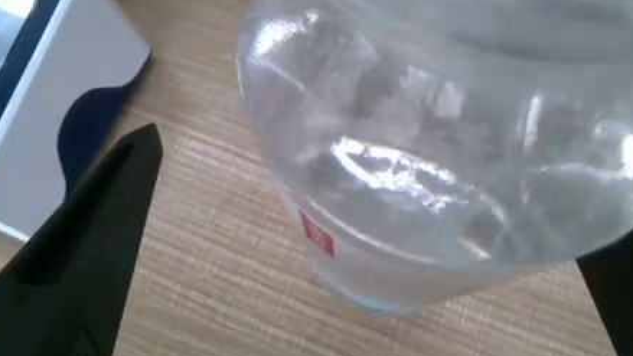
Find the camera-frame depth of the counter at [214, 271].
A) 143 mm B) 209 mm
B) 209 mm
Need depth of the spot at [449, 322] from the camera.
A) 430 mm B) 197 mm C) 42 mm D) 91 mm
B) 197 mm
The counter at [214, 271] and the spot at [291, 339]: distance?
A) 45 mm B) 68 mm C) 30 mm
A) 45 mm
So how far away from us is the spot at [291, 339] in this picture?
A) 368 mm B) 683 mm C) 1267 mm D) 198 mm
D) 198 mm
